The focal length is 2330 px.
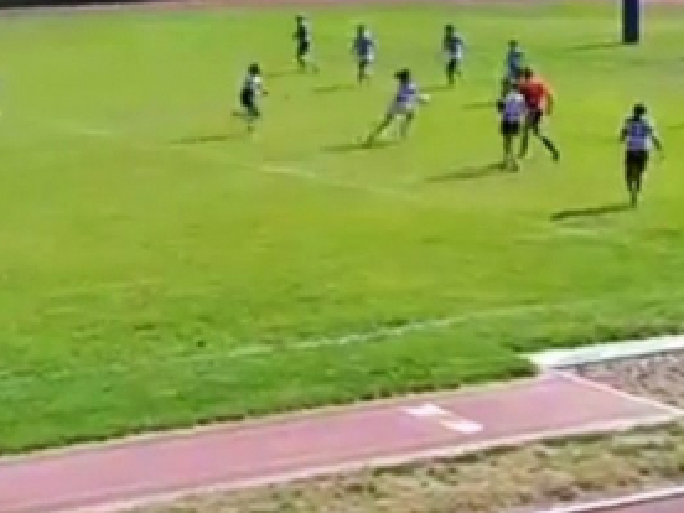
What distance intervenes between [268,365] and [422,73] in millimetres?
26607

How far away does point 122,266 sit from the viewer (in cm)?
2413

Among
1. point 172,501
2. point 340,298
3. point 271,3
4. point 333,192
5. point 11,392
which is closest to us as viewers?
point 172,501

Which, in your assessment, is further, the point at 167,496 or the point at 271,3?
the point at 271,3

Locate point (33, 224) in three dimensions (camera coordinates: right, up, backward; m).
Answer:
(-3.60, 0.38, -27.26)

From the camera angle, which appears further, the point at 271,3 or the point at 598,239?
the point at 271,3

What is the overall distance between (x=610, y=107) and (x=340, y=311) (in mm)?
17276

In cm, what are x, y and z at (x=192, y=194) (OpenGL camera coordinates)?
(-189, 78, -2934)

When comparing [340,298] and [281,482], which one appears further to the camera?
[340,298]

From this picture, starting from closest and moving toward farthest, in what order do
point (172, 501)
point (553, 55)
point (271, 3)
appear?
point (172, 501) < point (553, 55) < point (271, 3)

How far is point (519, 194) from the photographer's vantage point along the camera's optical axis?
28.2 metres

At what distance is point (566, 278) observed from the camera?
74.5 feet

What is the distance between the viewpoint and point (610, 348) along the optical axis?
19473mm

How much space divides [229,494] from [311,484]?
0.55m

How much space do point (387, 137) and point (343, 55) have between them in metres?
15.5

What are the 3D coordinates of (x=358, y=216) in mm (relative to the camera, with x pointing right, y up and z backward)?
(187, 460, -27013)

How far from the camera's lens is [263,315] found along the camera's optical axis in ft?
69.9

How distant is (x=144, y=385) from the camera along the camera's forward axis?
1851cm

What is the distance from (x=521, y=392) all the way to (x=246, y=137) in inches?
691

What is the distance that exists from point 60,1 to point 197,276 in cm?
4945

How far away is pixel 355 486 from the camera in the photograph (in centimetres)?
1535

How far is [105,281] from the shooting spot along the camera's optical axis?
76.6ft

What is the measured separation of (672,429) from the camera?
55.1ft
